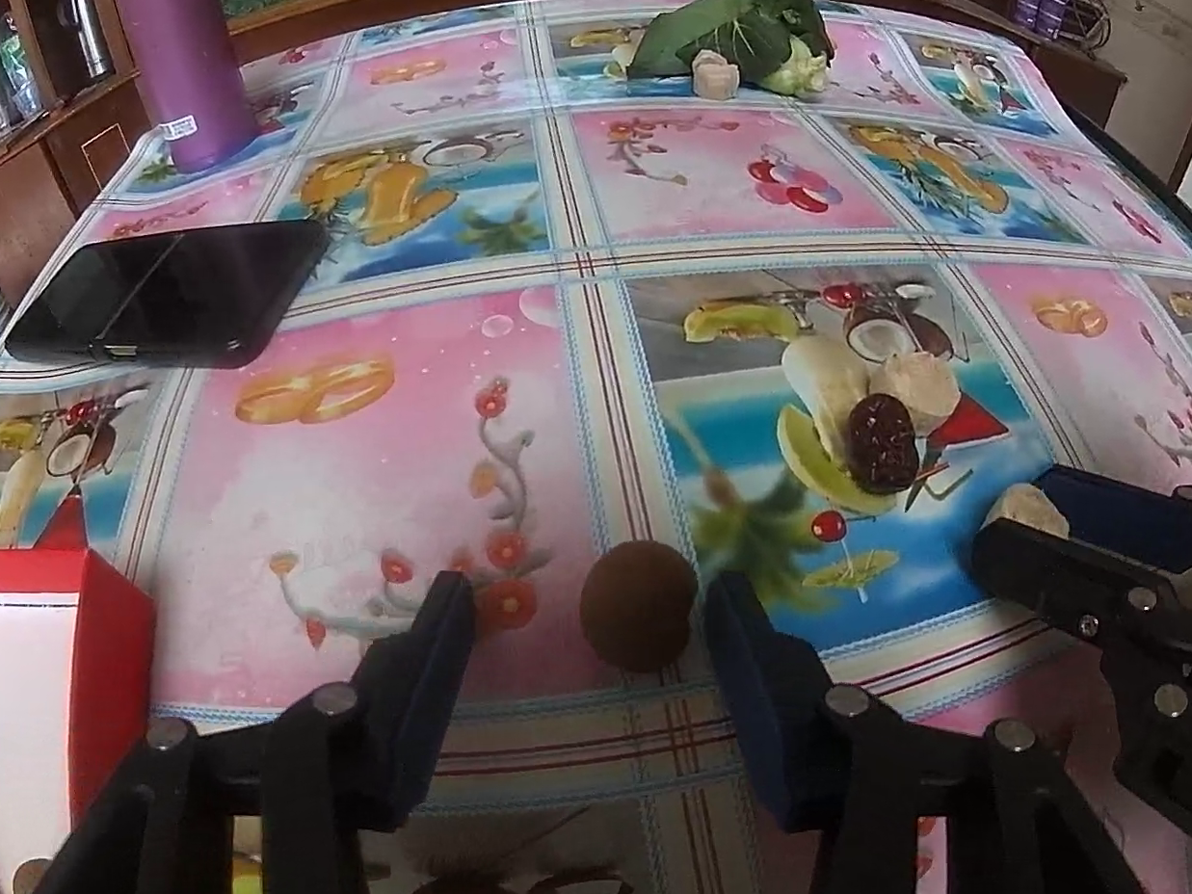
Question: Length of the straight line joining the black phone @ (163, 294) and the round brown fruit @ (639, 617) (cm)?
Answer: 21.6 cm.

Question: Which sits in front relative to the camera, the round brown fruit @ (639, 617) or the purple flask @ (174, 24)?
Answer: The round brown fruit.

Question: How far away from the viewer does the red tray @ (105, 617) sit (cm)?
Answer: 9.9 cm.

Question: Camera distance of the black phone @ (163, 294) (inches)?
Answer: 7.4 in.

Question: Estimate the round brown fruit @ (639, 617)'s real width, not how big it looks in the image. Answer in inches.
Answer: 0.9 in.

